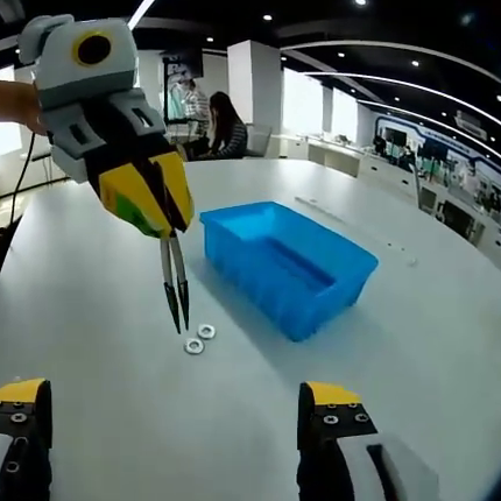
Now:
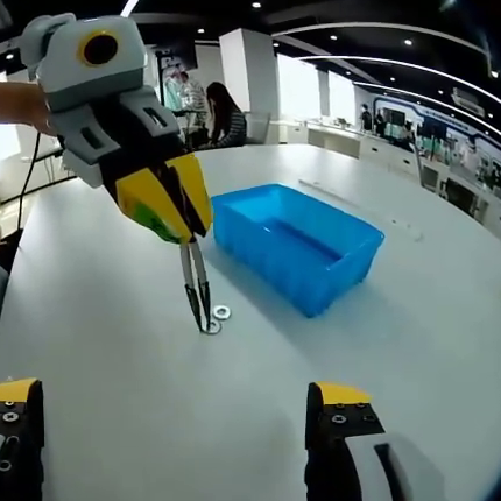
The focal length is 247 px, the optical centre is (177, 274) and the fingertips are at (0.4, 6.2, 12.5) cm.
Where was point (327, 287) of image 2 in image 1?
[316, 310]
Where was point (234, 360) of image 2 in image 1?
[217, 380]
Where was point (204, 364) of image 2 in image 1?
[187, 380]
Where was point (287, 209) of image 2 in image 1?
[280, 228]
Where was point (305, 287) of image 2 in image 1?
[293, 309]
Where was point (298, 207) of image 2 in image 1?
[292, 227]
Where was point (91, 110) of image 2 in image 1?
[81, 108]
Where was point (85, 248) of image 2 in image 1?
[76, 251]
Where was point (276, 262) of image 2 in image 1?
[265, 283]
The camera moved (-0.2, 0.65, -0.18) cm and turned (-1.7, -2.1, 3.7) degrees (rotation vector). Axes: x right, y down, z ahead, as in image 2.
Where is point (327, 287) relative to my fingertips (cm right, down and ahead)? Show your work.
Same point in image 1: (316, 310)
Lens distortion: too large to triangulate
Estimated depth ≈ 15.6 cm
Right of the camera ≈ 11.0 cm
Down from the camera ≈ 1.0 cm
From the fingertips = (right, down, depth) - fingertips = (11.0, 1.0, 15.6) - (0.4, 6.2, 12.5) = (10.6, -5.2, 3.1) cm
Would closing now pinch that exact spot? no
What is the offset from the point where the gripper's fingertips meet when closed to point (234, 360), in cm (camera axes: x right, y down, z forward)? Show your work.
Same point in image 1: (217, 380)
Lens distortion: small
Corrected for the turn = (217, 380) rotated by (1.7, 2.1, -3.7) degrees = (232, 369)
Disparity in y = 369 - 360 = 9 px, too small to triangulate
Estimated depth ≈ 16.1 cm
Right of the camera ≈ 4.0 cm
Down from the camera ≈ 6.0 cm
From the fingertips = (right, down, depth) - fingertips = (4.0, 6.0, 16.1) - (0.4, 6.2, 12.5) = (3.6, -0.2, 3.6) cm
Would closing now pinch that exact spot? no
